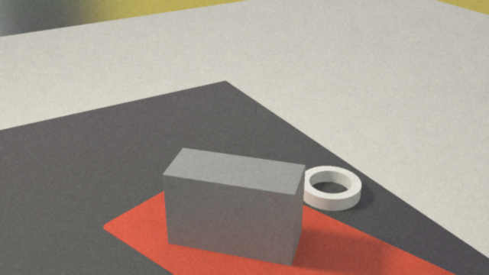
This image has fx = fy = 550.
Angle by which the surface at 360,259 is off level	0 degrees
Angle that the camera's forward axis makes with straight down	62 degrees
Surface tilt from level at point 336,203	90 degrees
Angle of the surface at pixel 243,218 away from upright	0 degrees
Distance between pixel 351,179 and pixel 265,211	10.4 inches
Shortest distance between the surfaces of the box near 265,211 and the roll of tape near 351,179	3.1 inches
